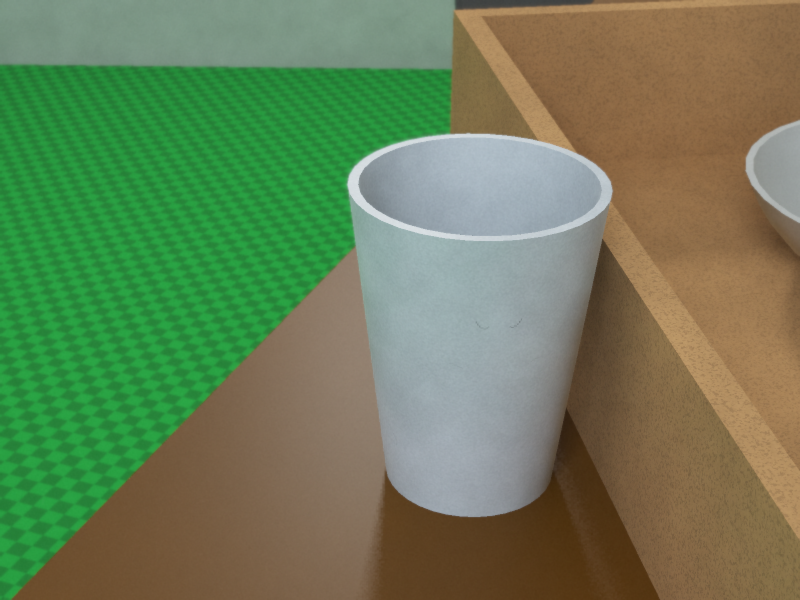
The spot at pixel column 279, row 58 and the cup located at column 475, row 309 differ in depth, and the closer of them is the cup located at column 475, row 309.
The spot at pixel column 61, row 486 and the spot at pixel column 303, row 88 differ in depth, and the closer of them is the spot at pixel column 61, row 486.
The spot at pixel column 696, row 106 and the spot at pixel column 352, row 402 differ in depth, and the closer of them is the spot at pixel column 352, row 402.
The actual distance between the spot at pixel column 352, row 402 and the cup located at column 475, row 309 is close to 4 inches.
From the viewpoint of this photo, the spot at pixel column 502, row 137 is 17 inches away.
